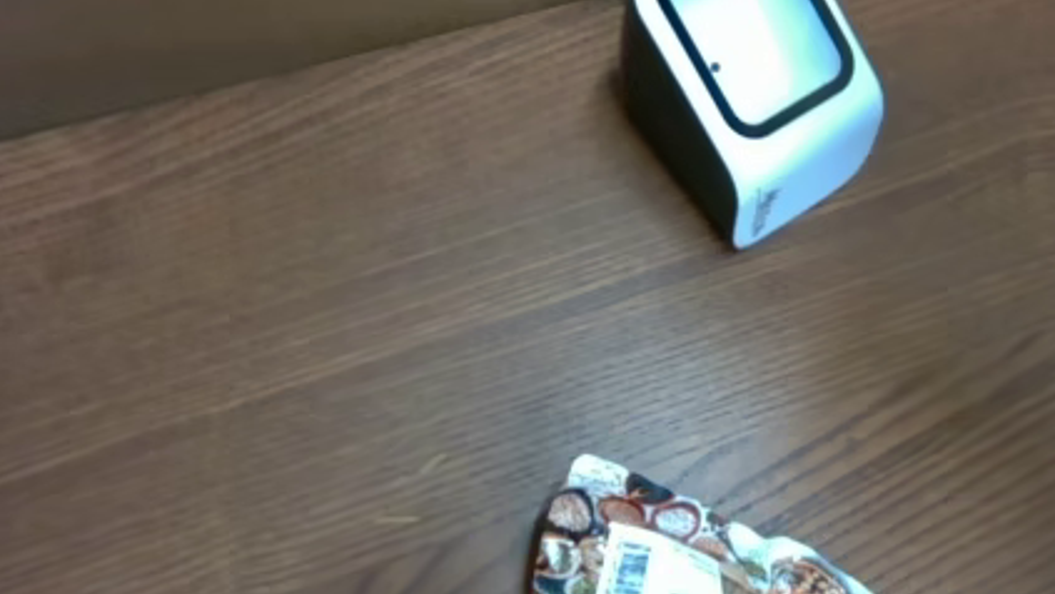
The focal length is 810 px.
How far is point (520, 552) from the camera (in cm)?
35.7
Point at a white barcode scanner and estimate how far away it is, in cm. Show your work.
Position in the image: (754, 96)
Endpoints: (643, 132), (842, 13)
Apparent span = sqrt((842 - 643)**2 + (132 - 13)**2) = 232 px
Real span ~ 10.7 cm
Depth = focal length * real span / apparent span = 810 * 10.7 / 232 = 37.4 cm
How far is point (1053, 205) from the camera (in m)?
0.435
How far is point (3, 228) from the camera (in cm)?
37.6
